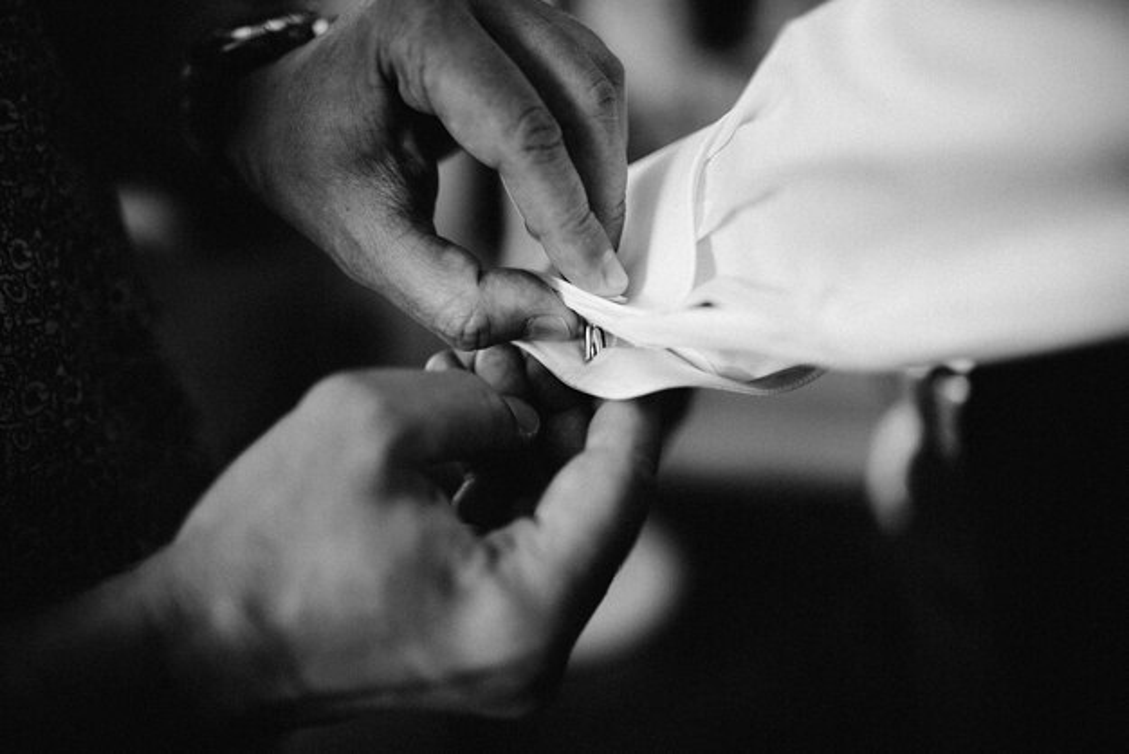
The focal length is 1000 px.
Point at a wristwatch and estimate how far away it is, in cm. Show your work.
Position in the image: (229, 67)
Opposite edges: (184, 130), (291, 13)
Size in pixels = sqrt((291 - 184)^2 + (130 - 13)^2) = 159 px
True size: about 5.0 cm
Distance from the camera = focal length * true size / size in pixels = 1000 * 5.0 / 159 = 31.4 cm
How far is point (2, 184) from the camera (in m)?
0.24
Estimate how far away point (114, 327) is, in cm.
28.2
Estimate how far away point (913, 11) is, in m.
0.20
